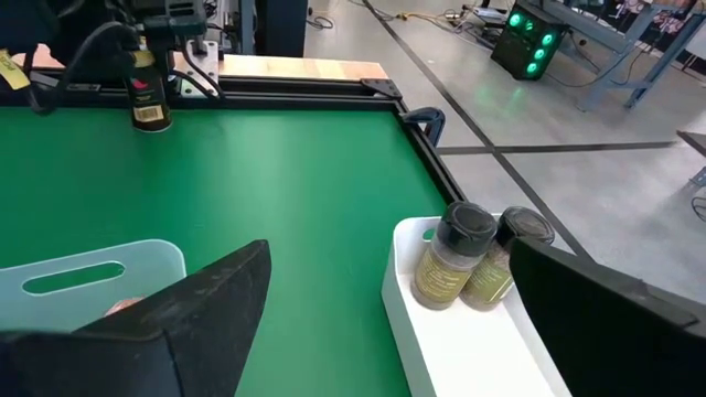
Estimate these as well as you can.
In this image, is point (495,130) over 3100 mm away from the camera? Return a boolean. false
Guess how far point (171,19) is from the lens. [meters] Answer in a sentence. Seen from the camera, point (171,19) lies at a depth of 0.343 m.
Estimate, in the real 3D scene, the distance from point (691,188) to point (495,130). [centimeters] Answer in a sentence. The distance of point (691,188) from point (495,130) is about 130.1 cm.
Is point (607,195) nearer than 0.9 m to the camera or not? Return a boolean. false
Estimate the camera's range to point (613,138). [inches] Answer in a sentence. The camera sees point (613,138) at a depth of 104.3 in.
